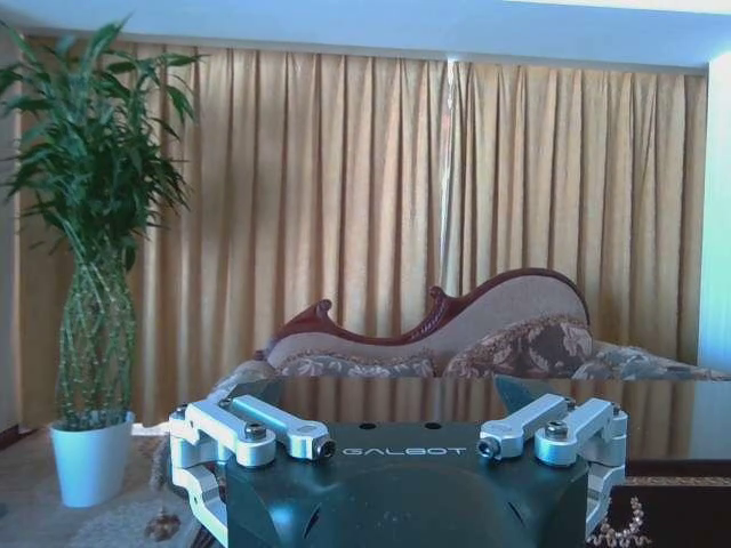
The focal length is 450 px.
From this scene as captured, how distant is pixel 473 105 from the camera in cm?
281.7

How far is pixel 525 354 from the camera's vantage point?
2.01 meters

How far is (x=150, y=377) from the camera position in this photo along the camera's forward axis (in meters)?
2.69

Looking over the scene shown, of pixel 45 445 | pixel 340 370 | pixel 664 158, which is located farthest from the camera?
pixel 664 158

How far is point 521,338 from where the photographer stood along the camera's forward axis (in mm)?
2027

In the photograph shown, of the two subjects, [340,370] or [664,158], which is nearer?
[340,370]

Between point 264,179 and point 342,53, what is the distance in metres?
0.90

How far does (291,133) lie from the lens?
2.73m

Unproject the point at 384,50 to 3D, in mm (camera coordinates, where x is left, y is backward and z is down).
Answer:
(-103, -2668, -1370)

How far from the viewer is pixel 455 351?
2.19 meters

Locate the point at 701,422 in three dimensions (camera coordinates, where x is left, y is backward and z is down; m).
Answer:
(-0.604, -0.804, 0.258)

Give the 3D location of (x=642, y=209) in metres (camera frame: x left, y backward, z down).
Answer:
(-1.802, -2.921, -0.464)

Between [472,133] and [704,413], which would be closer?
[704,413]

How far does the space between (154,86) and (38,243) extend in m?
1.13

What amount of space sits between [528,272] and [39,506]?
247.9 cm

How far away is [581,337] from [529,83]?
1725 mm

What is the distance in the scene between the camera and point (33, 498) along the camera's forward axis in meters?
2.00

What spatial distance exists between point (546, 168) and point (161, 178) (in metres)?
2.25

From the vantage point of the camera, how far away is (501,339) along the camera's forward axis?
80.28 inches

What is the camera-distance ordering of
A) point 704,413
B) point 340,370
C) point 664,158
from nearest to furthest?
point 704,413, point 340,370, point 664,158

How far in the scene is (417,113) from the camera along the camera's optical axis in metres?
2.76

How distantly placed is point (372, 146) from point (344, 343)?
1273 mm
